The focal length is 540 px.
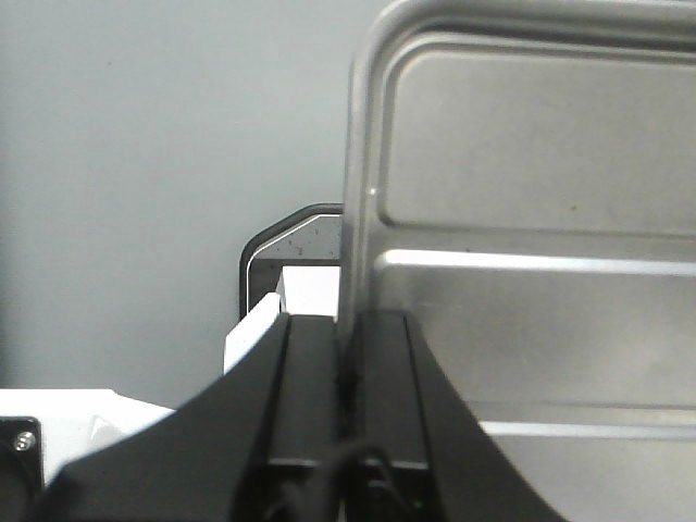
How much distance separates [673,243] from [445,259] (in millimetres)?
57

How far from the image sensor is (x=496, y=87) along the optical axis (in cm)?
11.0

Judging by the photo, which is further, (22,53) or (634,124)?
(22,53)

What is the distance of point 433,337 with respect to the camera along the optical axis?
0.12 metres

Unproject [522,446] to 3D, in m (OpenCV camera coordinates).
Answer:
(0.048, 0.054, 0.139)

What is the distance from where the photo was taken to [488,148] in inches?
4.32

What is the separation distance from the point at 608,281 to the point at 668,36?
0.178ft

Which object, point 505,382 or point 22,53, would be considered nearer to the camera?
point 505,382

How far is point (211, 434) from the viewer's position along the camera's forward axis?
0.240 feet

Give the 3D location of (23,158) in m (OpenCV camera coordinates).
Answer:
(-0.591, -0.148, 1.032)

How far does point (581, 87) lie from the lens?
112 millimetres

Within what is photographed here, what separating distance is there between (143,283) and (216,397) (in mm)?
972

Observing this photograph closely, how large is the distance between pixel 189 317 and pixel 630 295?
3.266 ft

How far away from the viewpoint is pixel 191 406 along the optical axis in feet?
0.26

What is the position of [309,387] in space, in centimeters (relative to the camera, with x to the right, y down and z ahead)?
(-0.5, 2.7, 9.6)

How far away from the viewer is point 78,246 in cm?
98.3

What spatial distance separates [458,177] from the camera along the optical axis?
11.2 cm

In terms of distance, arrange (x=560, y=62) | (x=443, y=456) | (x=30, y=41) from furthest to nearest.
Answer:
(x=30, y=41) → (x=560, y=62) → (x=443, y=456)

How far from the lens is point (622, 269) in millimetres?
124

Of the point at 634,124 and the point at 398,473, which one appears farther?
the point at 634,124

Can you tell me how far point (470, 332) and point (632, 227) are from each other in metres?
0.04

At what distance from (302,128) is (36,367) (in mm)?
752

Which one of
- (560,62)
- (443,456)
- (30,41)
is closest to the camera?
(443,456)
